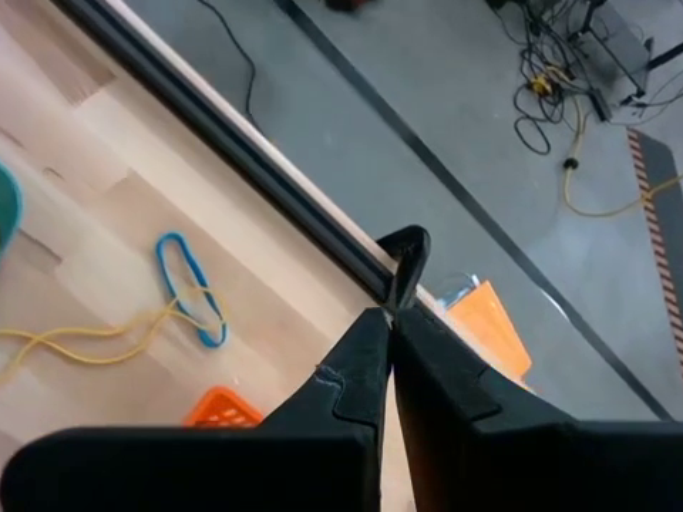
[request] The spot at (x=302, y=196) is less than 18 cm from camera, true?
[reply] No
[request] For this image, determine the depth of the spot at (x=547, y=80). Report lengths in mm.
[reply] Around 2290 mm
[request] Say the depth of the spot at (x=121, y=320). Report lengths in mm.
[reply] Around 288 mm
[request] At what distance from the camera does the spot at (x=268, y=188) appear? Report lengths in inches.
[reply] Around 13.6 in
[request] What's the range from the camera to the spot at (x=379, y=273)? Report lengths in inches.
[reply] Around 14.8 in
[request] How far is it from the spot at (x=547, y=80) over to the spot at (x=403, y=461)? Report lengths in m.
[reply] Around 2.408 m
